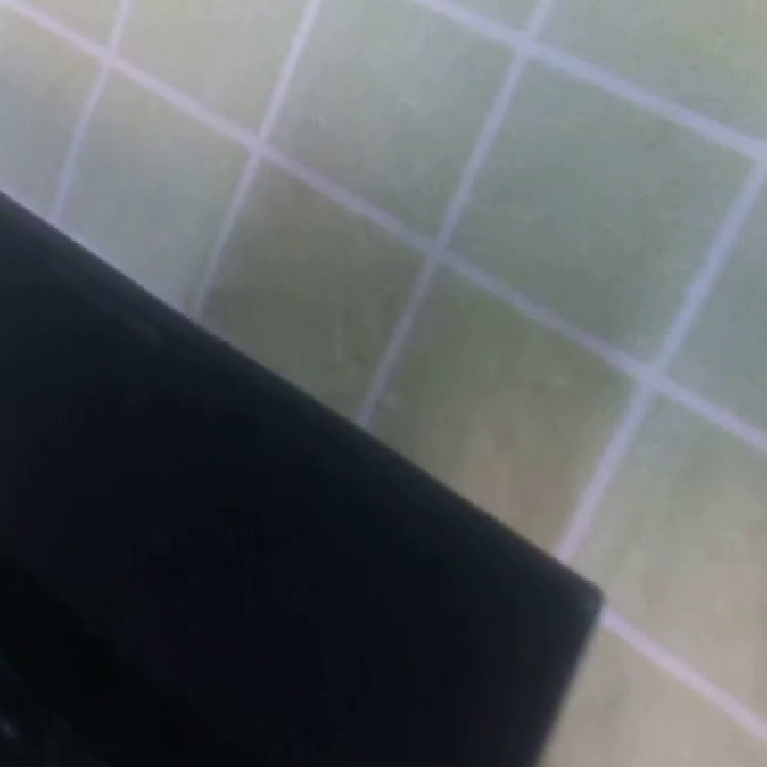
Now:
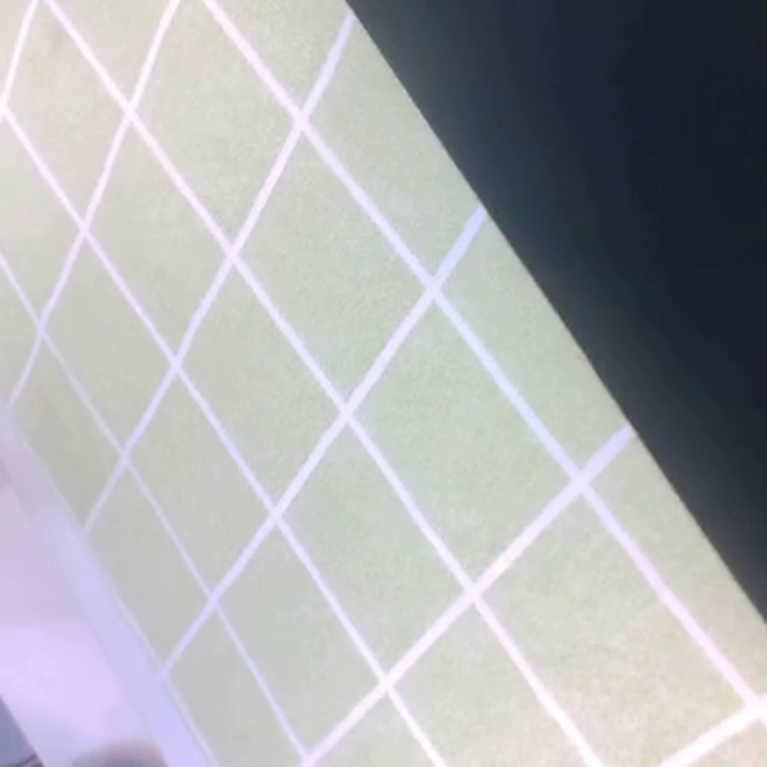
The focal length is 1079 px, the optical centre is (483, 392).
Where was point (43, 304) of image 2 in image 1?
out of view
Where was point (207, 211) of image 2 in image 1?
out of view
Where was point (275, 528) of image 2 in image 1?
out of view
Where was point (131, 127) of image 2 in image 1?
out of view
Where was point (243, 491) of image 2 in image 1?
out of view
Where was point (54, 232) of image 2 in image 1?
out of view
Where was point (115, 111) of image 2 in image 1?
out of view
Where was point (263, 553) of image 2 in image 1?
out of view
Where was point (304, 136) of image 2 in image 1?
out of view
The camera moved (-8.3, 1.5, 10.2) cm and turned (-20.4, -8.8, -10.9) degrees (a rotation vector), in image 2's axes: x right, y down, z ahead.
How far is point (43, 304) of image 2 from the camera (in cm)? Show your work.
Match in image 1: out of view, so can't triangulate
Depth ≈ 31.3 cm
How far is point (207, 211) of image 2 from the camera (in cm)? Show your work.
Match in image 1: out of view, so can't triangulate
Depth ≈ 25.5 cm
